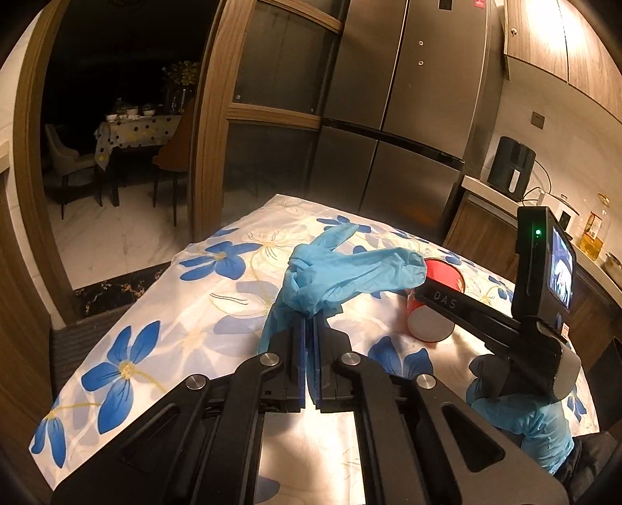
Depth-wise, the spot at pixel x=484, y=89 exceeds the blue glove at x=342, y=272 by 44.3 cm.
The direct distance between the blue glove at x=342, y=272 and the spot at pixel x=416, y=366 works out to 14.9 cm.
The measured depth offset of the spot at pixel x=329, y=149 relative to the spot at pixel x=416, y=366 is 90.2 cm.
